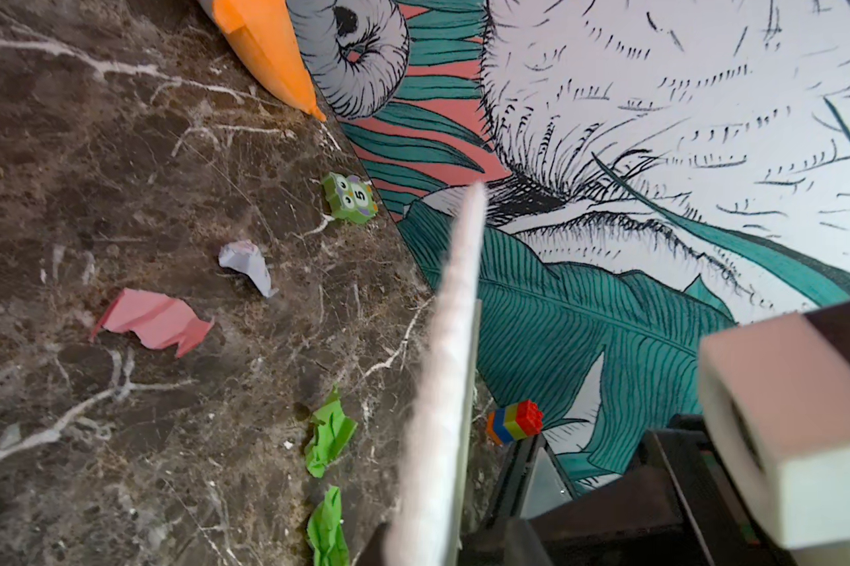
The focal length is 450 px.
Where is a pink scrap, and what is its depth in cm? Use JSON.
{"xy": [160, 318], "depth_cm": 32.4}
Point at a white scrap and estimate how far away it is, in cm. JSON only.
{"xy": [240, 255], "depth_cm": 38.3}
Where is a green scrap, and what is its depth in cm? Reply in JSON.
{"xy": [328, 543], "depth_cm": 35.6}
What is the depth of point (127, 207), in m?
0.341
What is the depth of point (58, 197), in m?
0.307
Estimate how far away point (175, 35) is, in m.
0.442
